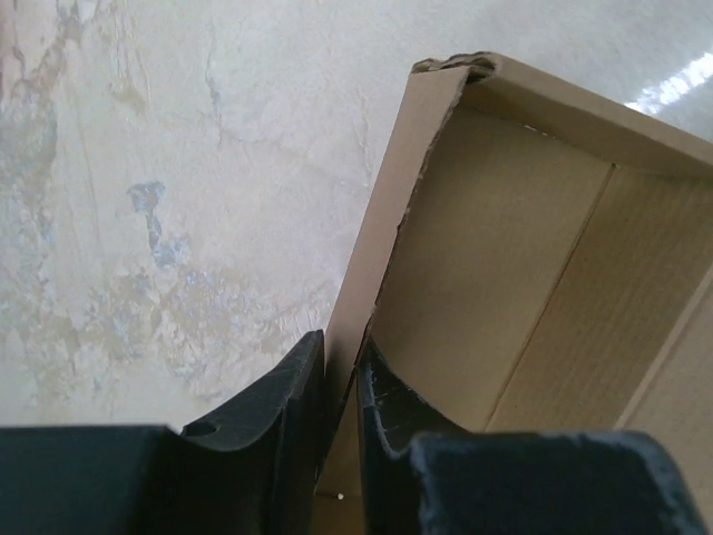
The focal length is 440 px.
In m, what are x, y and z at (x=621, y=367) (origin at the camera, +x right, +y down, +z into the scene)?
(0.090, 0.034, 0.150)

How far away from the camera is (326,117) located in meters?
0.212

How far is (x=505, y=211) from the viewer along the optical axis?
15.3cm

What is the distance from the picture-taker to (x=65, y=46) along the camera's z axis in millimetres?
282

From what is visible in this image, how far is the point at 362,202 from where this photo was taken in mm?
210

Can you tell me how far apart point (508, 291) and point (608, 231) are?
40mm

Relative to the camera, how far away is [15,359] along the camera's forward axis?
1.201 feet

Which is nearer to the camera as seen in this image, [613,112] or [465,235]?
[613,112]

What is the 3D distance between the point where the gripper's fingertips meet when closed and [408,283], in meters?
0.034

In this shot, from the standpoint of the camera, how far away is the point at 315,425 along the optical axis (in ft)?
0.387

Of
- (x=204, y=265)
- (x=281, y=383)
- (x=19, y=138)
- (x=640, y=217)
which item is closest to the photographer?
(x=281, y=383)

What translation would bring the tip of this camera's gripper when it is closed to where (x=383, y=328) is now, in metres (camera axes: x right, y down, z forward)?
(0.016, -0.003, 0.019)

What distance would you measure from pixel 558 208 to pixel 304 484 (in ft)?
0.395

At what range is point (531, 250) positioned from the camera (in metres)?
0.157

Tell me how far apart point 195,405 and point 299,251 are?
0.437 feet

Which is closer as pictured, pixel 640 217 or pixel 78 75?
pixel 640 217

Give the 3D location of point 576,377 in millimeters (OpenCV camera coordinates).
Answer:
(79, 39, 159)

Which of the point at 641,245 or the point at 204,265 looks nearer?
the point at 641,245

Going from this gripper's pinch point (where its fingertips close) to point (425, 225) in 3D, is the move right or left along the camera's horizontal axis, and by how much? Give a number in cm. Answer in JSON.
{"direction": "right", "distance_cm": 3.0}

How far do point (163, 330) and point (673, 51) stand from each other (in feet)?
0.978

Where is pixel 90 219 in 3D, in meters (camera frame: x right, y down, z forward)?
(-0.189, -0.036, 0.297)

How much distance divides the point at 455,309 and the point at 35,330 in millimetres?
353

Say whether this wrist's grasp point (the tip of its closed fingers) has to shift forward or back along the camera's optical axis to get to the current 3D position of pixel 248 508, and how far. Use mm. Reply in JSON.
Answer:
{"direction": "back", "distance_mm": 93}

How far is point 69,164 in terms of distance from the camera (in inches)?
11.75

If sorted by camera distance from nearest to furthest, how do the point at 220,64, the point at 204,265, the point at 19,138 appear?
the point at 220,64 → the point at 204,265 → the point at 19,138

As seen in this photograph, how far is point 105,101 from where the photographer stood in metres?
0.275

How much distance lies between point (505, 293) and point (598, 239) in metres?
0.037
